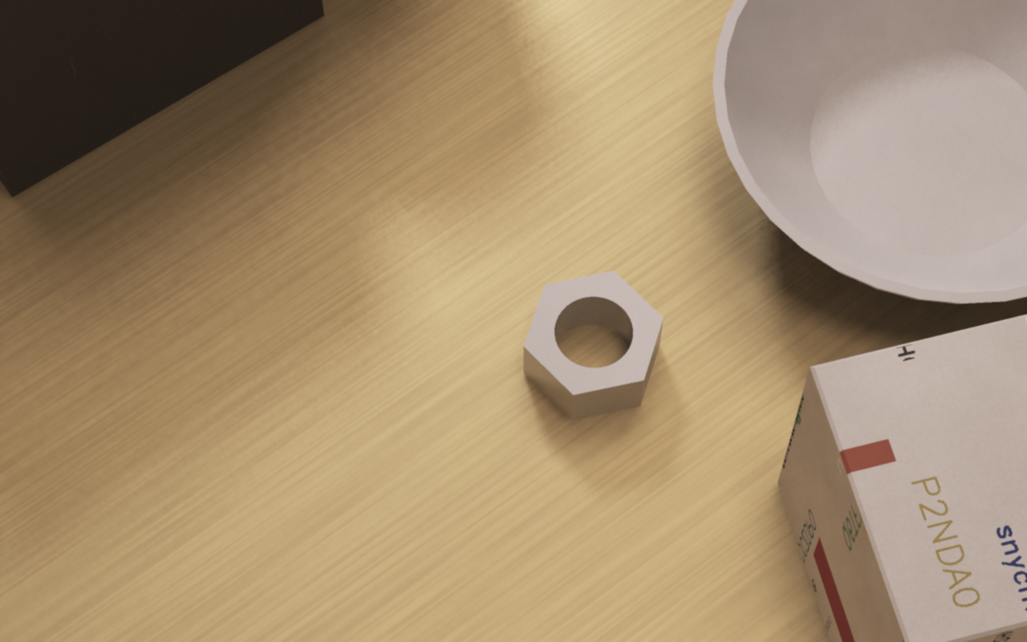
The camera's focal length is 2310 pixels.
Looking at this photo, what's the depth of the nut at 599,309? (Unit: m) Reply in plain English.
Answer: Roughly 0.604 meters.
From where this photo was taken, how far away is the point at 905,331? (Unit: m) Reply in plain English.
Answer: Somewhere near 0.612 meters.
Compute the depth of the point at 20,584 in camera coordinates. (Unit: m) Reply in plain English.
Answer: The depth is 0.582 meters.
